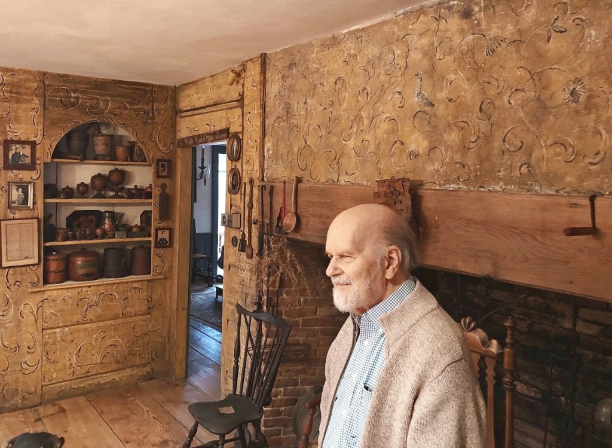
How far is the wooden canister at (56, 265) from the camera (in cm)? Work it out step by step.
Endpoints: (55, 250), (55, 284)
Actual size ≈ 24.9 cm
Size in the image = 284 - 250 = 34 px
Focal length ≈ 510 px
Distance from the camera = focal length · actual size / size in the image = 510 · 24.9 / 34 = 373.5 cm
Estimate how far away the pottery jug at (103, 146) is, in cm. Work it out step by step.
Endpoints: (102, 133), (102, 160)
Actual size ≈ 21.5 cm
Size in the image = 160 - 133 = 27 px
Distance from the camera = focal length · actual size / size in the image = 510 · 21.5 / 27 = 406.1 cm
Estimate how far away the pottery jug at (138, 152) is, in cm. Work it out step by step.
Endpoints: (135, 141), (135, 162)
Actual size ≈ 17.2 cm
Size in the image = 162 - 141 = 21 px
Distance from the camera = focal length · actual size / size in the image = 510 · 17.2 / 21 = 417.7 cm
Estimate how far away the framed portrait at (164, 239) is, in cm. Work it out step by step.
Endpoints: (163, 227), (163, 248)
Actual size ≈ 17.6 cm
Size in the image = 248 - 227 = 21 px
Distance from the camera = focal length · actual size / size in the image = 510 · 17.6 / 21 = 427.4 cm
